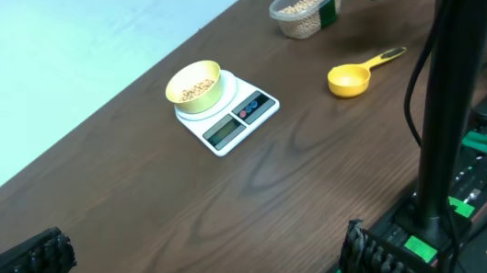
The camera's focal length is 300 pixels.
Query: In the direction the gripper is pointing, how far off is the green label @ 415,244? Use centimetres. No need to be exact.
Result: Roughly 16 centimetres ahead of the tips.
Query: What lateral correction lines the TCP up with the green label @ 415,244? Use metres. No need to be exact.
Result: 0.22 metres right or so.
